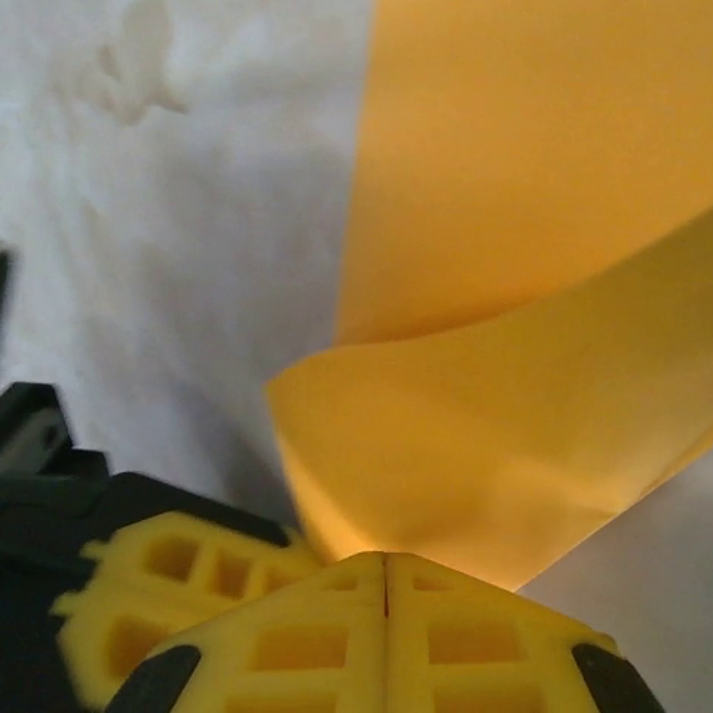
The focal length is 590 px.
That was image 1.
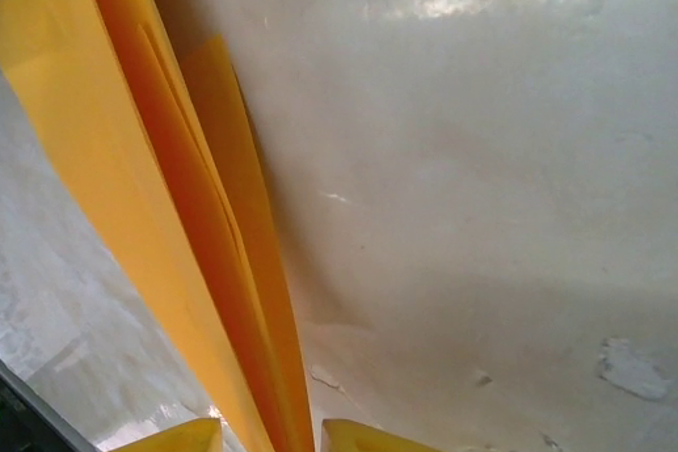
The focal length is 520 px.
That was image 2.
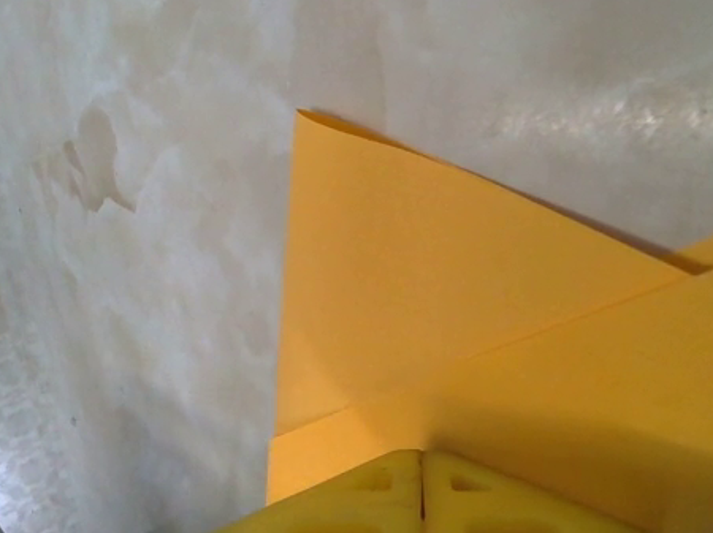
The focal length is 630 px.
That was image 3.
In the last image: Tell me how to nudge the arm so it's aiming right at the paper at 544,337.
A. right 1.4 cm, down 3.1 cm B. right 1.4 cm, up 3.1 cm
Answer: B
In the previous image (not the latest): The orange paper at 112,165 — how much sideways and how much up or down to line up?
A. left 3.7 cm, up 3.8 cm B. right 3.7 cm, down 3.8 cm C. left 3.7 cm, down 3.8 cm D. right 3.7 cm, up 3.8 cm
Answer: A
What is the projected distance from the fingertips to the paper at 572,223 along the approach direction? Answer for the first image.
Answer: 0.6 cm
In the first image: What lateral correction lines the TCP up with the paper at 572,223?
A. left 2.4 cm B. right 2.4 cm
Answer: B
